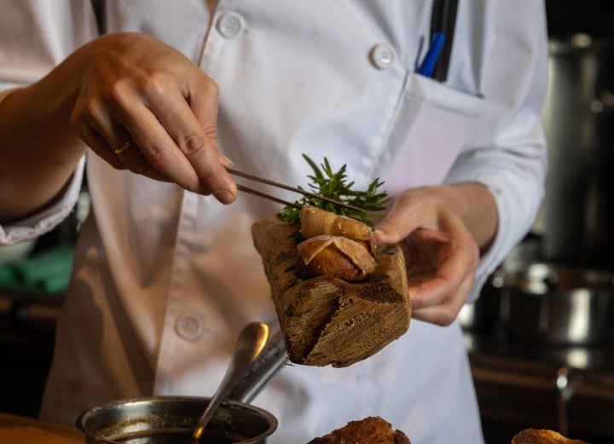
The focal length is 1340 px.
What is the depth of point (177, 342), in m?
1.103
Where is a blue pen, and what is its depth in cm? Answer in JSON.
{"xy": [431, 54], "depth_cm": 116.3}
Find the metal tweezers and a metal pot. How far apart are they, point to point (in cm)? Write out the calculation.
Metal tweezers: at (286, 188), depth ≈ 93.2 cm
Metal pot: at (174, 422), depth ≈ 88.7 cm
Difference across the image ≈ 17.3 cm
Depth difference = 93.2 - 88.7 = 4.5 cm
Distance = √(difference across the image² + depth difference²) = √(17.3² + 4.5²) = 17.9 cm
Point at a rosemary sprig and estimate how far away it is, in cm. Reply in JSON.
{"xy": [339, 193], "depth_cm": 101.3}
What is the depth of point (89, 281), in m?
1.166
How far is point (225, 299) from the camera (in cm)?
111.4
